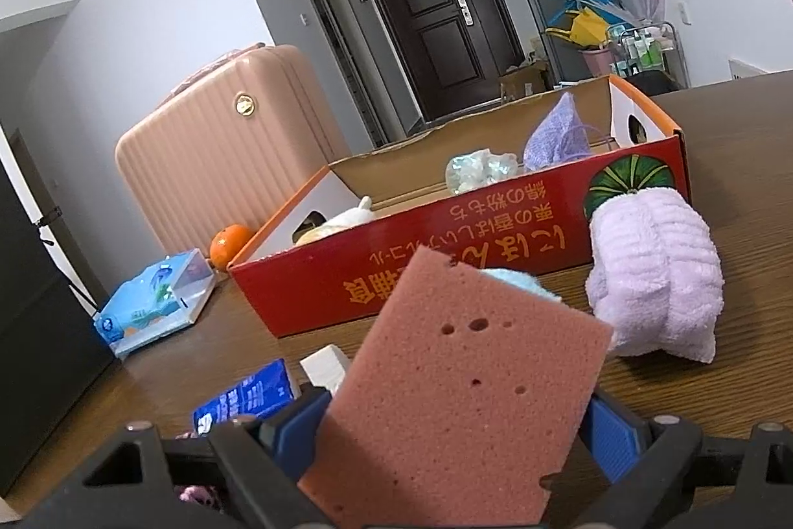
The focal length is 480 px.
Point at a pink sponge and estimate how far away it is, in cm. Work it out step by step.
Position in the image: (462, 397)
Edge pixels: (345, 376), (564, 464)
Apparent span = √((564 − 345)² + (464 − 376)²) = 236 px
Physical span ≈ 6.2 cm
Depth = focal length × physical span ÷ apparent span = 480 × 6.2 ÷ 236 = 12.6 cm
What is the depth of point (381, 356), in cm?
12.7
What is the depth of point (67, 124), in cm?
273.9
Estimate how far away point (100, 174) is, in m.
2.960
